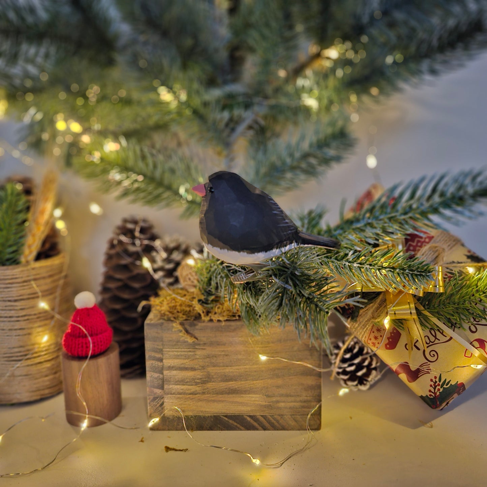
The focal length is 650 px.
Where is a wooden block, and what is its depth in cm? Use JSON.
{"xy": [230, 378], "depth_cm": 50.9}
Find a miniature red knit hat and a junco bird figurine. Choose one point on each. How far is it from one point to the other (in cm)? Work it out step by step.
Miniature red knit hat: pixel (91, 327), depth ≈ 52.7 cm
Junco bird figurine: pixel (246, 222), depth ≈ 43.8 cm
Difference in the image plane ≈ 15.0 cm
Depth difference = 52.7 - 43.8 = 8.9 cm
Distance = √(difference in the image plane² + depth difference²) = √(15.0² + 8.9²) = 17.4 cm
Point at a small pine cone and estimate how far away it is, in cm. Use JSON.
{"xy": [355, 365], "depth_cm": 56.3}
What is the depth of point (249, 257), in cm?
43.7
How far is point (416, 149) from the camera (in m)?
0.679
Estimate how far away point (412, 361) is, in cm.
51.0
